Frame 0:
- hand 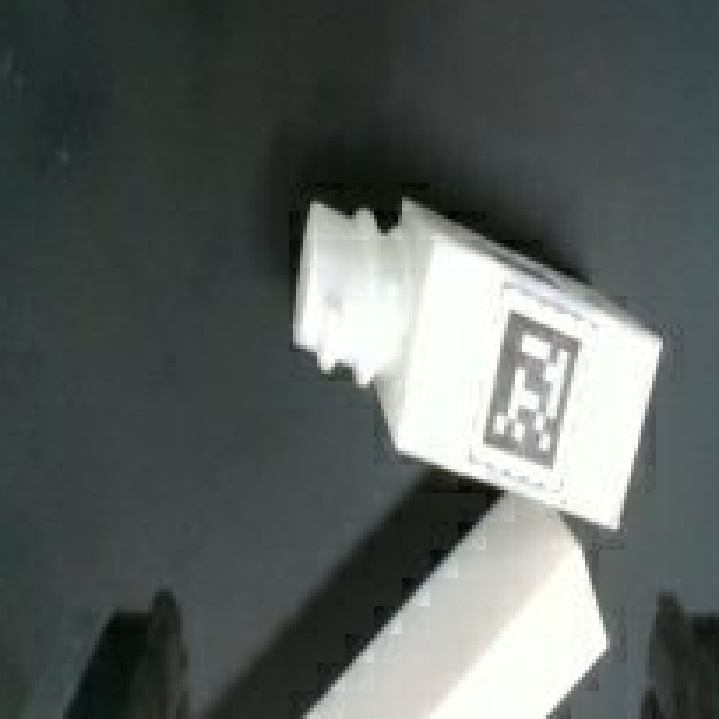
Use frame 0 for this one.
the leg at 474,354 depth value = 130 millimeters
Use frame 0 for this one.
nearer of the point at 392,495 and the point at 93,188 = the point at 93,188
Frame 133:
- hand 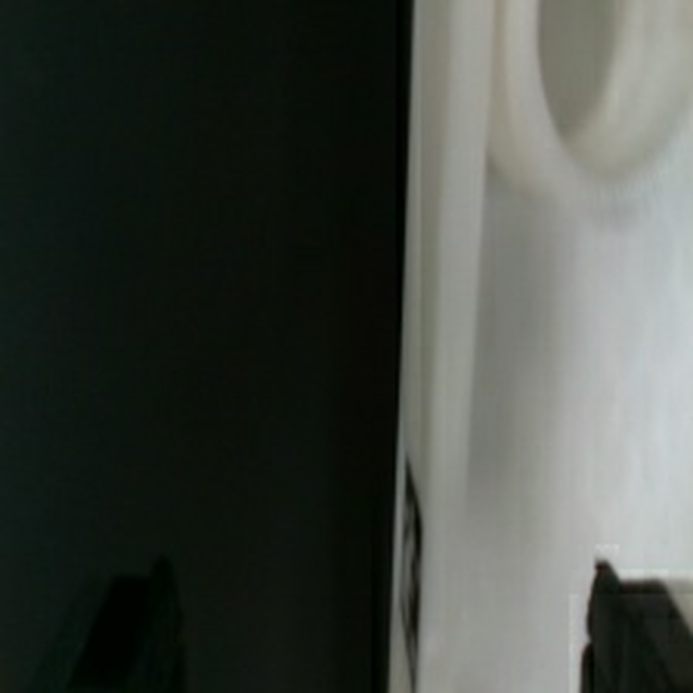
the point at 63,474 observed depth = 136 millimeters
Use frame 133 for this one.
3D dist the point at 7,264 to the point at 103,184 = 28 millimeters
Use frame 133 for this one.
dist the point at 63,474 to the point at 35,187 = 45 millimeters
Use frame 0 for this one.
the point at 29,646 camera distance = 149 millimeters
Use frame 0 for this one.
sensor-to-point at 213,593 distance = 158 millimeters
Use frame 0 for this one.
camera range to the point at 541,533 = 153 millimeters
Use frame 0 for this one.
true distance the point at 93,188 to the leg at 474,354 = 93 millimeters
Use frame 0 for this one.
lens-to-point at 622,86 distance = 157 millimeters
